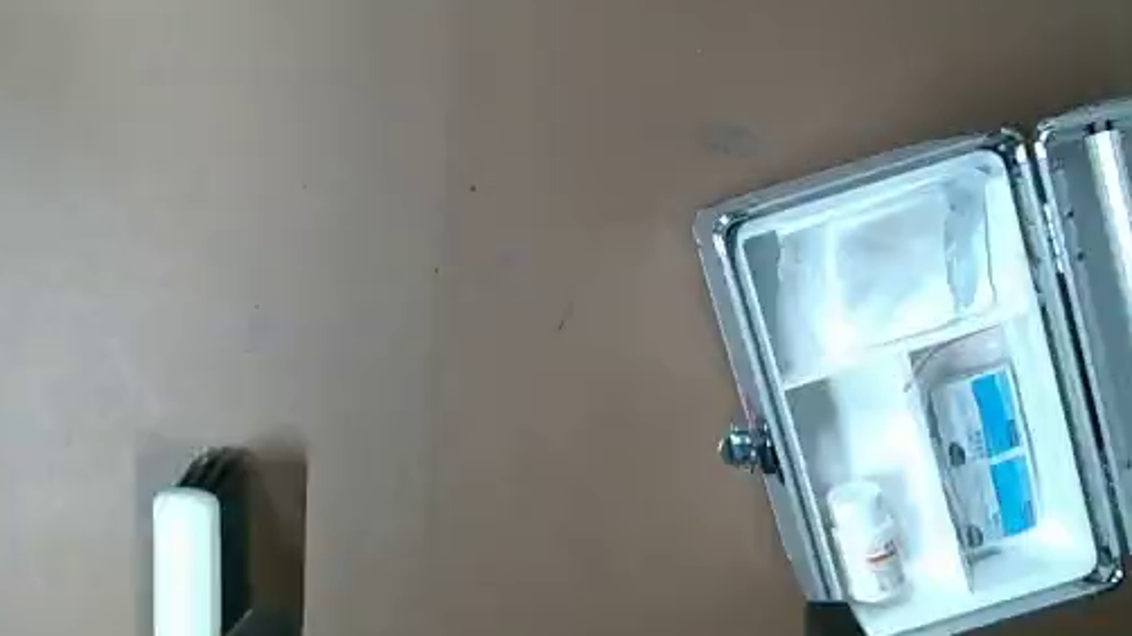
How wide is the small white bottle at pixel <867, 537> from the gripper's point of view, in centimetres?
3.1 centimetres

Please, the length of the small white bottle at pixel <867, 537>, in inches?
About 2.5 inches, I think.

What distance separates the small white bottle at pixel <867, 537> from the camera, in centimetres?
That's 46.4 centimetres.

